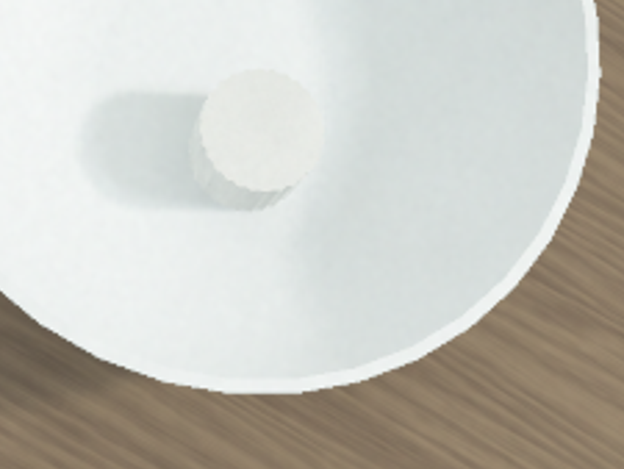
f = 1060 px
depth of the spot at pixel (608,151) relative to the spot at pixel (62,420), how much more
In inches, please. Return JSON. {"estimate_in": 2.0}
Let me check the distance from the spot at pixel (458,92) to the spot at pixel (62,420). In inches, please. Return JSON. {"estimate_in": 5.2}
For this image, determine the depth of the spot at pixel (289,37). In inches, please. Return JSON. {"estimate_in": 11.3}
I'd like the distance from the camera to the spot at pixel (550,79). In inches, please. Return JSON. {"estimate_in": 10.5}
